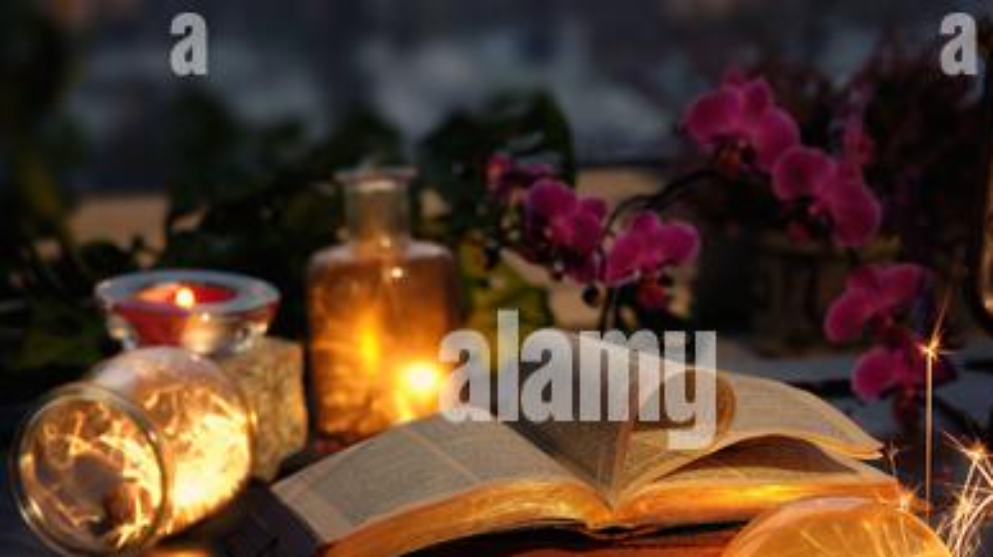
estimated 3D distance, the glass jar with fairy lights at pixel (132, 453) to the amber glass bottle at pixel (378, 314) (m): 0.25
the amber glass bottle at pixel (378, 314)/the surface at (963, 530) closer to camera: surface at (963, 530)
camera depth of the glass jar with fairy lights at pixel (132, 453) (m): 1.26
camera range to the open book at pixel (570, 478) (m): 1.16
